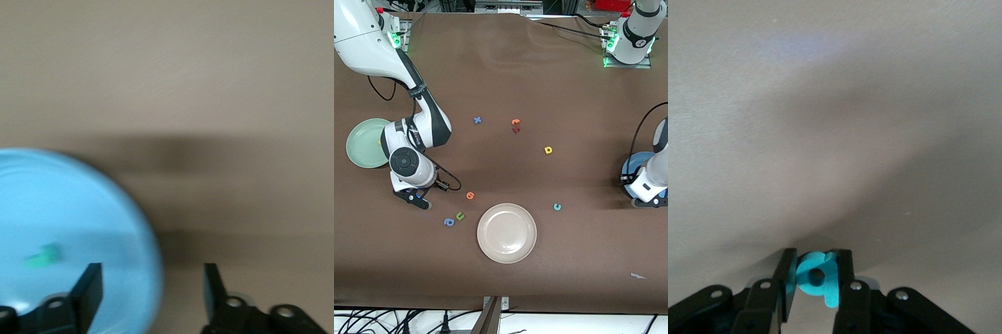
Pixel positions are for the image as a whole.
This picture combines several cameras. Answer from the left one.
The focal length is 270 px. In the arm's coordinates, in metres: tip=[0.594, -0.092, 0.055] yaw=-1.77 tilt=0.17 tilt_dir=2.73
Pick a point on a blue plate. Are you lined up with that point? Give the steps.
Blue plate: at (13, 212)
Where the gripper would land: (159, 232)
Error right in the picture ≈ -0.114 m
Error up in the picture ≈ 0.019 m
Picture right, in the arm's axes = (cos(yaw), sin(yaw)) = (cos(-1.77), sin(-1.77)) = (-0.198, -0.980)
Picture up, in the arm's axes = (-sin(yaw), cos(yaw)) = (0.980, -0.198)
Move = error right × picture right + error up × picture up = -0.114 × (-0.198, -0.980) + 0.019 × (0.980, -0.198) = (0.041, 0.108) m
New position = tip + move = (0.594, -0.092) + (0.041, 0.108) = (0.635, 0.016) m
Distance to move = √(0.041² + 0.108²) = 0.116 m
Lined up (within 0.02 m)? 0.116 ≥ 0.02, so no
